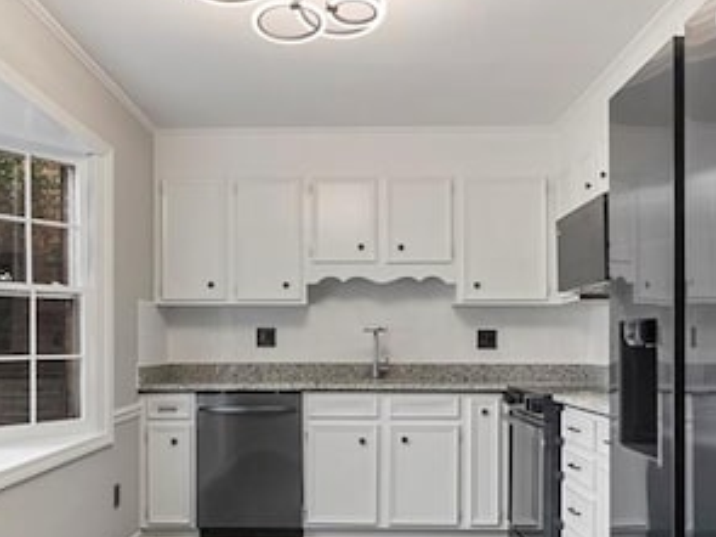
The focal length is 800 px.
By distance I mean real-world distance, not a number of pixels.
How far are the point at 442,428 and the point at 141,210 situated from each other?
7.08ft

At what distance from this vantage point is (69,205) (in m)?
3.91

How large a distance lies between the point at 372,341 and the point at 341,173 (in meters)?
1.06

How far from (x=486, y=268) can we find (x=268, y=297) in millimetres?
1333

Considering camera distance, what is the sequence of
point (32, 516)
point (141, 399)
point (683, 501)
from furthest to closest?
point (141, 399) → point (32, 516) → point (683, 501)

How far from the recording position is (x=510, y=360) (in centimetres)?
503

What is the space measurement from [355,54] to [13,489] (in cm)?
232

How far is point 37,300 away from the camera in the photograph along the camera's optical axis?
143 inches

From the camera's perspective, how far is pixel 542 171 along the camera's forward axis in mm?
4906

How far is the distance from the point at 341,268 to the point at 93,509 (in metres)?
2.04

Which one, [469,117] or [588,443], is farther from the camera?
[469,117]

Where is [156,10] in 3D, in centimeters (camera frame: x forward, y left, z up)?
(317, 77, 97)

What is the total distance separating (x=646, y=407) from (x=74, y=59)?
283cm

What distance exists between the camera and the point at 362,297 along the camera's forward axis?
5121mm

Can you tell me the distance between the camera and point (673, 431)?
5.33ft

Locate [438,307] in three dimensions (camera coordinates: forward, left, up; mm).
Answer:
(5103, -508, -259)

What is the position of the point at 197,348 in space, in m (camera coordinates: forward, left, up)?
(5.08, 1.03, -0.52)

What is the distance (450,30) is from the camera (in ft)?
11.2

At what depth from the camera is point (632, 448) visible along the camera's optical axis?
6.15 ft

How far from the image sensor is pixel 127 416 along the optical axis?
13.8ft

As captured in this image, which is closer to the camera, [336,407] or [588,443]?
[588,443]

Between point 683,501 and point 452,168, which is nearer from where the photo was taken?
point 683,501

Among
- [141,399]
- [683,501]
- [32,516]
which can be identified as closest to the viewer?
[683,501]
